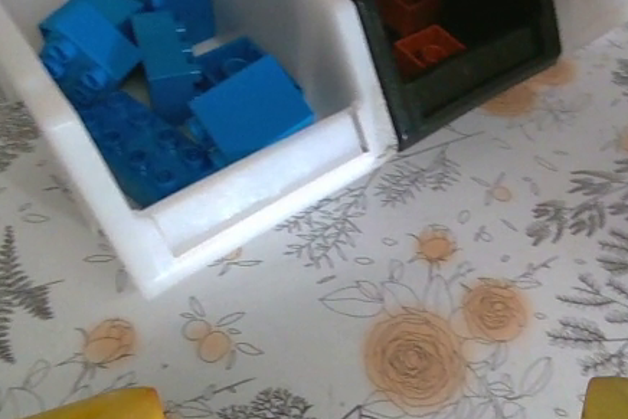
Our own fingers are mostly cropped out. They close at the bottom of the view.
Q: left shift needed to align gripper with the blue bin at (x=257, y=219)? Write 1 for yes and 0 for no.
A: 1
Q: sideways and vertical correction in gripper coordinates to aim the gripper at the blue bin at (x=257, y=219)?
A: Move the gripper 4.2 centimetres left and 2.6 centimetres down.
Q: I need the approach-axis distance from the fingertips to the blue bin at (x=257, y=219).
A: 11.9 centimetres along the approach axis.
